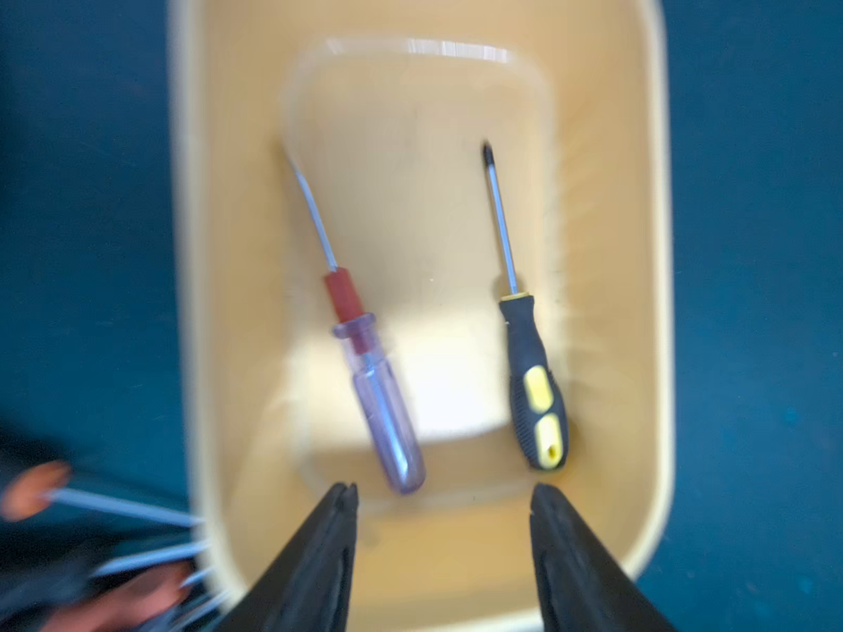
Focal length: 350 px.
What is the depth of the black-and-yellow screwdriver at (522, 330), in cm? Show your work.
True size ~ 15.9 cm
Edge pixels: (486, 142), (549, 469)
Apparent size = sqrt((549 - 486)**2 + (469 - 142)**2) = 333 px
Depth = focal length * true size / apparent size = 350 * 15.9 / 333 = 16.7 cm
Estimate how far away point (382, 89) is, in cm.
17.4
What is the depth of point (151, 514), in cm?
16.5
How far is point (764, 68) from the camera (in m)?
0.211
